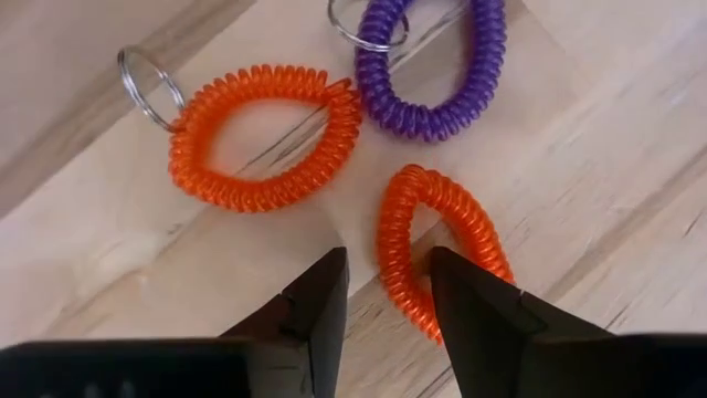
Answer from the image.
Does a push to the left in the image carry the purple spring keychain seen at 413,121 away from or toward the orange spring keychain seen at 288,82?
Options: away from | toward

toward

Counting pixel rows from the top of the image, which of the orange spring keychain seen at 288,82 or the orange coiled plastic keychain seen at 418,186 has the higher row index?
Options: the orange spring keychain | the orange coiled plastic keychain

the orange coiled plastic keychain

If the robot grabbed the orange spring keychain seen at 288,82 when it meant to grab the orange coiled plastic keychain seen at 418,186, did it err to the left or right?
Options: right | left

left

